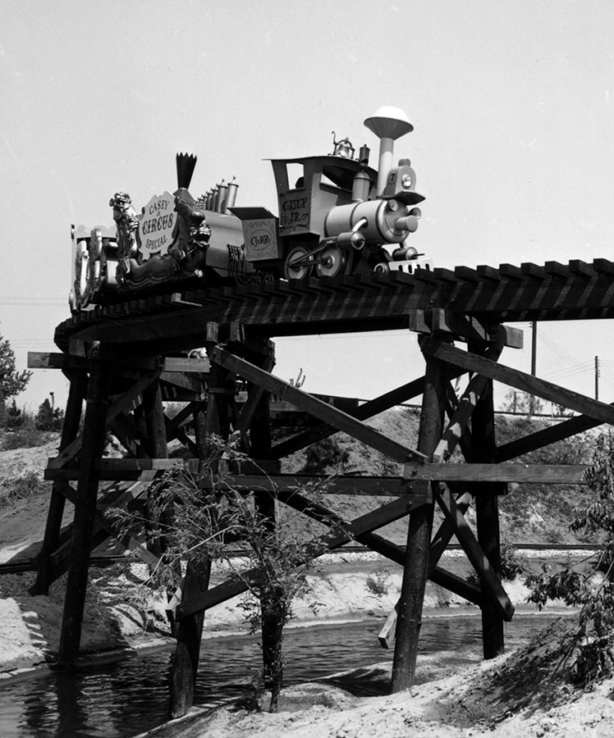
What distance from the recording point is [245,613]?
22.2 m

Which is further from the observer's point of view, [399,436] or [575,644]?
[399,436]

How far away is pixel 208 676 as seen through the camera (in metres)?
16.5

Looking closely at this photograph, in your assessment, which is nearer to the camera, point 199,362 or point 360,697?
point 360,697

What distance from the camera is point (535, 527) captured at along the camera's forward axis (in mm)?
37969

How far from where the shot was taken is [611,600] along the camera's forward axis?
9898mm

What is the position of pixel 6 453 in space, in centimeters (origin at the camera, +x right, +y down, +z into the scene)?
(-1225, 344, 4194)

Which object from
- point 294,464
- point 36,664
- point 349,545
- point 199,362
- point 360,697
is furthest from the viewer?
point 294,464

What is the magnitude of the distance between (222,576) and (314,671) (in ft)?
25.8

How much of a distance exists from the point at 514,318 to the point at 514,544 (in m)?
22.4

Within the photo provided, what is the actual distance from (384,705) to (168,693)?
17.8ft

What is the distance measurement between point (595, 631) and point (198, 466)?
604 centimetres

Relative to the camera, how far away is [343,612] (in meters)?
24.1

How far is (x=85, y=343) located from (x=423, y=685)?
9.21 metres

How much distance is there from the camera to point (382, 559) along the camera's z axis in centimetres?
2802

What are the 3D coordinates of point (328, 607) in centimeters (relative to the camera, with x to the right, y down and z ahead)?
(51, 556, 2394)

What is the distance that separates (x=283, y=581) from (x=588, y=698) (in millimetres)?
4039

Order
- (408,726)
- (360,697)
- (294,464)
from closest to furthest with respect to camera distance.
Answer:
(408,726), (360,697), (294,464)

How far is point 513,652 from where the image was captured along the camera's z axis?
38.0 ft

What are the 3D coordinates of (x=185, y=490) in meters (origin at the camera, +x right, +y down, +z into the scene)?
(-1.53, 1.53, 12.93)

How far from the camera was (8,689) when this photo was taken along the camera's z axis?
15969mm

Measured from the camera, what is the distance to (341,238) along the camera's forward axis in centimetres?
1376

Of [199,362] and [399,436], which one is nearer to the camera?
[199,362]
